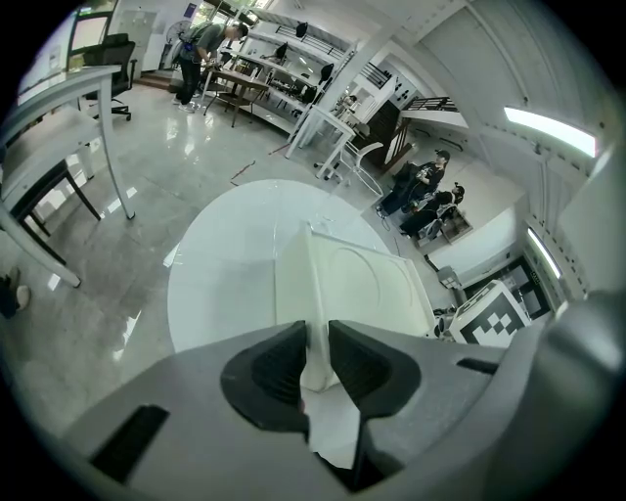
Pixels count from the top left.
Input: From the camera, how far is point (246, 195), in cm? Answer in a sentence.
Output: In camera coordinates, point (246, 195) has a depth of 24.4 centimeters.
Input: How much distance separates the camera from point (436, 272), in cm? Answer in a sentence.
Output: From the viewpoint of this photo, point (436, 272) is 325.0 centimeters away.
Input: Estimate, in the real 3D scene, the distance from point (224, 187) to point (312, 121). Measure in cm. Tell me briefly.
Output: Straight-line distance, point (224, 187) to point (312, 121): 190.6 centimeters.
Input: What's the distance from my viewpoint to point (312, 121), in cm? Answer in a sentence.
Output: The z-distance from the camera to point (312, 121) is 193.5 centimeters.
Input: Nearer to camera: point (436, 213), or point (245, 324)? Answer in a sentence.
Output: Checking point (436, 213) against point (245, 324), the one with less depth is point (245, 324).
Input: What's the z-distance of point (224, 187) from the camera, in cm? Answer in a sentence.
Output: From the lens, point (224, 187) is about 105.2 centimeters away.
